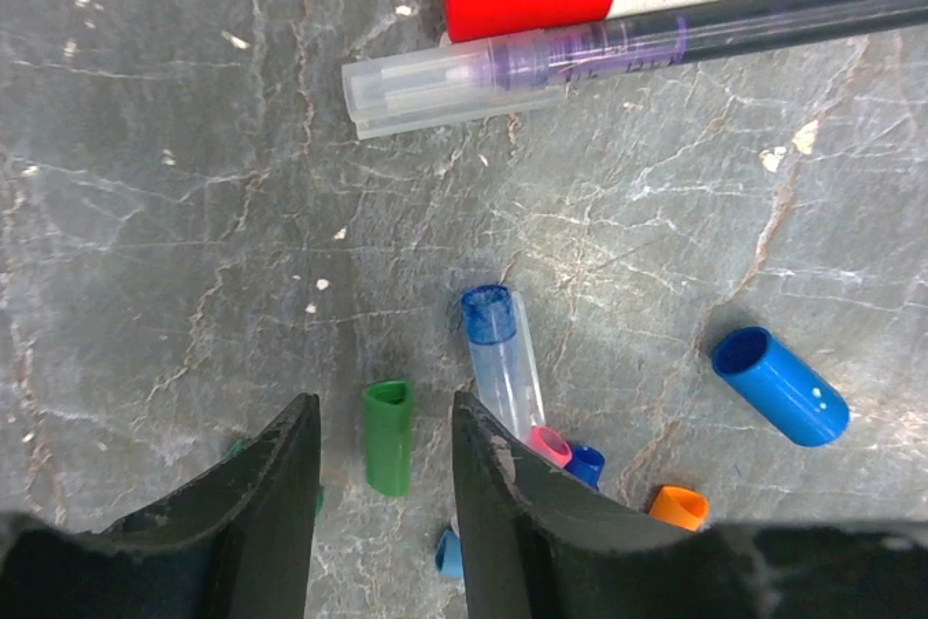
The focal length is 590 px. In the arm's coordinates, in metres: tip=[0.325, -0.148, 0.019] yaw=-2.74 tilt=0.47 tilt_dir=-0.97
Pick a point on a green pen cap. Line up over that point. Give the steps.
Green pen cap: pixel (389, 437)
Spot straight below the gripper: (385, 403)
Offset right in the image ≈ 0.001 m
Offset up in the image ≈ -0.009 m
Image right, in the arm's axes = (cos(yaw), sin(yaw)) = (cos(-2.74), sin(-2.74)) = (-0.920, -0.391)
Image up, in the arm's axes = (-sin(yaw), cos(yaw)) = (0.391, -0.920)
Move = offset right * image right + offset up * image up = 0.001 * (-0.920, -0.391) + (-0.009) * (0.391, -0.920) = (-0.004, 0.008) m
Target = tip + move = (0.325, -0.148) + (-0.004, 0.008) = (0.321, -0.140) m
Distance to move = sqrt((-0.004)^2 + 0.008^2) = 0.009 m
Lined up to begin with (within 0.02 m)? 0.009 < 0.02, so yes
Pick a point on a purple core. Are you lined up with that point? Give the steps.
Purple core: pixel (516, 69)
Spot straight below the gripper: (385, 403)
Offset right in the image ≈ 0.027 m
Offset up in the image ≈ 0.078 m
Image right, in the arm's axes = (cos(yaw), sin(yaw)) = (cos(-2.74), sin(-2.74)) = (-0.920, -0.391)
Image up, in the arm's axes = (-sin(yaw), cos(yaw)) = (0.391, -0.920)
Move = offset right * image right + offset up * image up = 0.027 * (-0.920, -0.391) + 0.078 * (0.391, -0.920) = (0.006, -0.082) m
Target = tip + move = (0.325, -0.148) + (0.006, -0.082) = (0.331, -0.230) m
Distance to move = sqrt(0.006^2 + (-0.082)^2) = 0.082 m
Lined up (within 0.02 m)? 0.082 >= 0.02, so no
